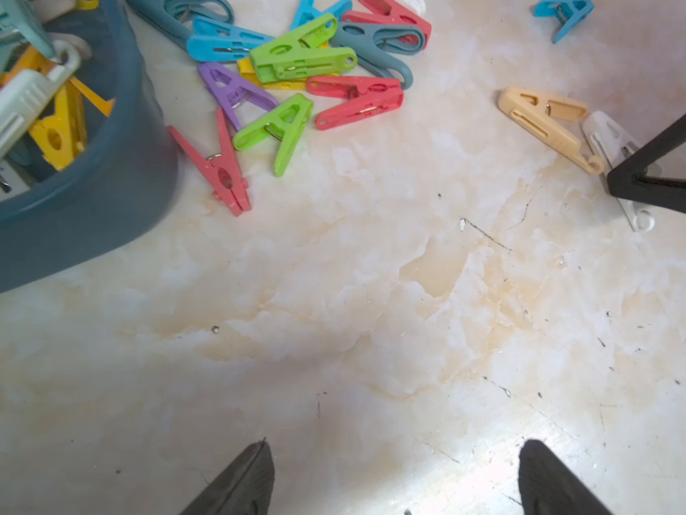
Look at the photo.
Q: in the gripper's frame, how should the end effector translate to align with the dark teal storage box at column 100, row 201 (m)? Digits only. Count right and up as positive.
[-0.106, 0.057]
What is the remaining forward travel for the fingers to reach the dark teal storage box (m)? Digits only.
0.058
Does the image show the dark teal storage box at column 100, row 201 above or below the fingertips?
above
